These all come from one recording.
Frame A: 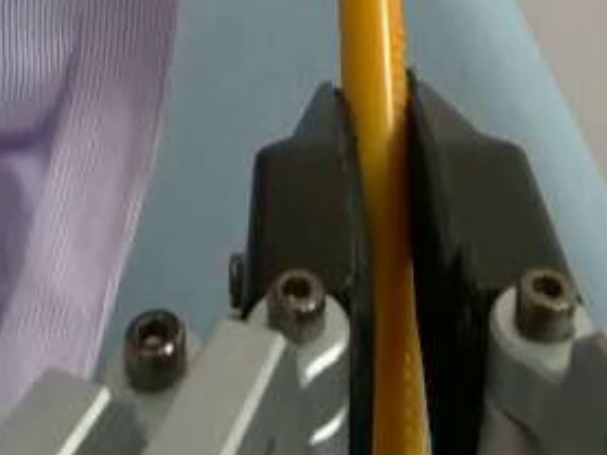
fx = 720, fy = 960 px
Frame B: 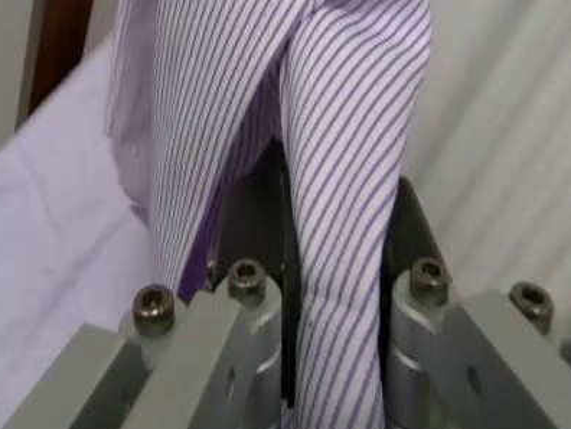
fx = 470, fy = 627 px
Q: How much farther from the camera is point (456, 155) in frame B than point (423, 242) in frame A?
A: 45.8 cm
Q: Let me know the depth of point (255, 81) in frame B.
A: 10.9 cm
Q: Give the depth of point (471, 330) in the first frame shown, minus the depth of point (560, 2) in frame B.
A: -41.0 cm
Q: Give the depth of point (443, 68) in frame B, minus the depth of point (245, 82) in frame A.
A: 8.9 cm
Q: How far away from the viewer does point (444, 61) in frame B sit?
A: 57.9 cm
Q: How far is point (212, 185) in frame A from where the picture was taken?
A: 50.4 cm
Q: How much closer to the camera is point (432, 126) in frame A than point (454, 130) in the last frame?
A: 45.3 cm
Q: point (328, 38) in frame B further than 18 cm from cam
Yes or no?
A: no
